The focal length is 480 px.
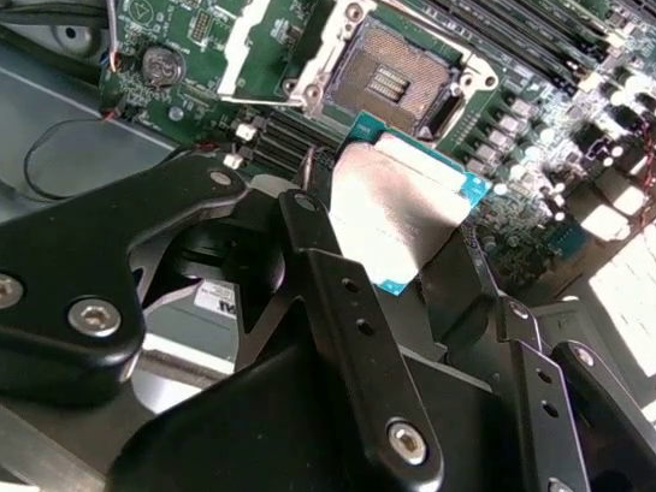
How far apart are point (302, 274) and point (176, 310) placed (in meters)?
0.125

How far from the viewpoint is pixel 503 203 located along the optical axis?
302 mm

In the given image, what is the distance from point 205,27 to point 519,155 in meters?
0.192

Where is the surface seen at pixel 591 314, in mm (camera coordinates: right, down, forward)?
(156, 40, 274)

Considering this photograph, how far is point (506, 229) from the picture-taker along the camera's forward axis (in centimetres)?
31.3

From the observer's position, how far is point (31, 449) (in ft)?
0.198

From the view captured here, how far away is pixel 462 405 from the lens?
8.5 centimetres

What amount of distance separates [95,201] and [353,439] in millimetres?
58

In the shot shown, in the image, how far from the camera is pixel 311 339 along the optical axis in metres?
0.082

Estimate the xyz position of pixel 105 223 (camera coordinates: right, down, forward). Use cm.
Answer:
(-3.7, -0.4, 8.0)

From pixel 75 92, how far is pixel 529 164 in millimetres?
271

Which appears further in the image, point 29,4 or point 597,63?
point 29,4

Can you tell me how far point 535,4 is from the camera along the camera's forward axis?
0.760 feet

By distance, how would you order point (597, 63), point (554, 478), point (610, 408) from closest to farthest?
1. point (554, 478)
2. point (610, 408)
3. point (597, 63)

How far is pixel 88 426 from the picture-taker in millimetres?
62

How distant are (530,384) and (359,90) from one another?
0.208m

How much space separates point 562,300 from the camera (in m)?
0.299

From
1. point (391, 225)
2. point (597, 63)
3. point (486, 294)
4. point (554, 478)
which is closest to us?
point (554, 478)

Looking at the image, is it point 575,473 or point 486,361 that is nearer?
point 575,473

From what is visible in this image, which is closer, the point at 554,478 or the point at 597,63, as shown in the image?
the point at 554,478

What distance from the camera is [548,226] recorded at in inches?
12.20

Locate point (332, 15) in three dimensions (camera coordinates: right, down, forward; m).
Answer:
(0.002, -0.114, 0.233)

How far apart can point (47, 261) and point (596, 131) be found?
28.5 cm
